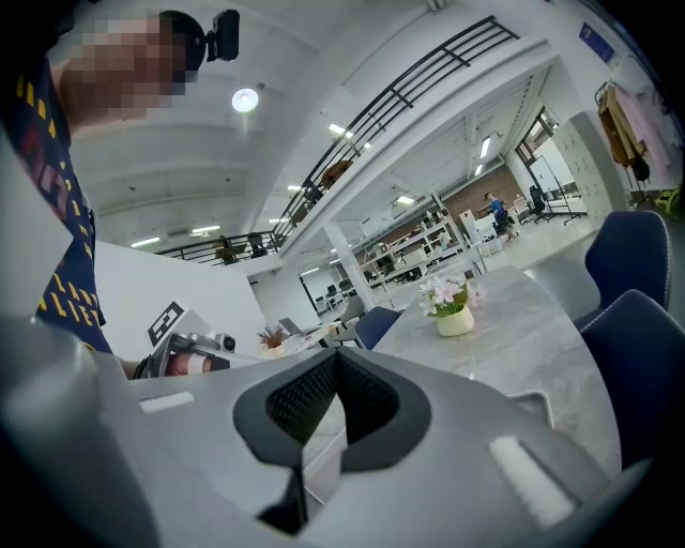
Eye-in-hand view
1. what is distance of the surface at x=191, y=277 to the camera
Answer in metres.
2.16 meters
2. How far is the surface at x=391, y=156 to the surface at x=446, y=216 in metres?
1.32 meters
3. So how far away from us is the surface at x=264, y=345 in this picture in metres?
1.26 meters
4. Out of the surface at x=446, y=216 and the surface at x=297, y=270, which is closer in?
the surface at x=446, y=216
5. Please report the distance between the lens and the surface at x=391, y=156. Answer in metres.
2.31 meters
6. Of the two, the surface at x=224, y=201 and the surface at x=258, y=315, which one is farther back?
the surface at x=224, y=201
